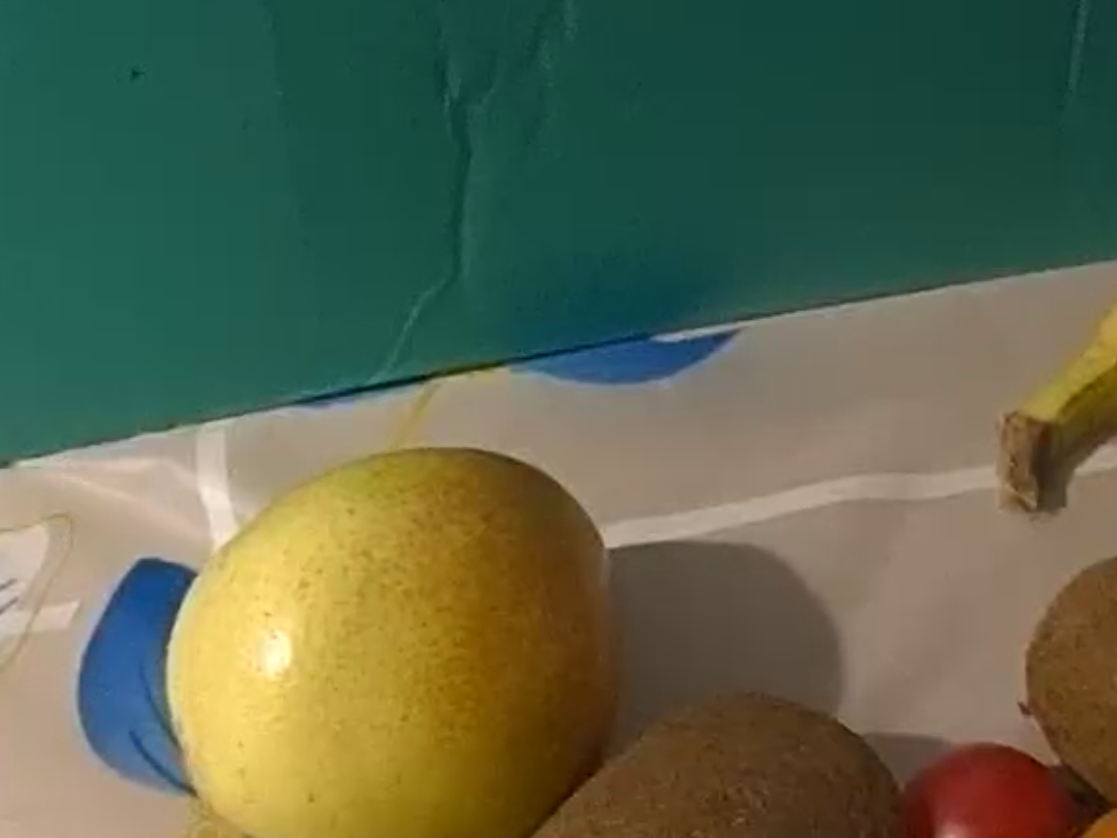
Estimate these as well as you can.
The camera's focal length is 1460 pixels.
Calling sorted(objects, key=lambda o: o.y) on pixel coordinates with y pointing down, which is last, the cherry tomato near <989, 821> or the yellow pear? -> the cherry tomato
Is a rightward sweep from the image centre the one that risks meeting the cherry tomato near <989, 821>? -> yes
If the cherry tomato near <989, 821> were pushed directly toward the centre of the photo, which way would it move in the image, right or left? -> left
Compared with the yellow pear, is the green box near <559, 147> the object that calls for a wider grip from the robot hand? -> yes
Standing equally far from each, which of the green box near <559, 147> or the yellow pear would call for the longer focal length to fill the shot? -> the yellow pear
